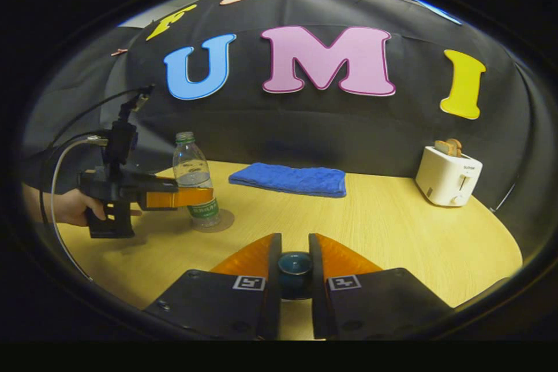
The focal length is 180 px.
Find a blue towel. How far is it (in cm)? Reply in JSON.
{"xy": [289, 179], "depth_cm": 54.8}
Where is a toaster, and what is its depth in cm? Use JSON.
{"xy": [448, 175], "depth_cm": 34.4}
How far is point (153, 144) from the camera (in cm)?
70.8
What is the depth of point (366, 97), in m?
0.474
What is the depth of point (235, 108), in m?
0.583
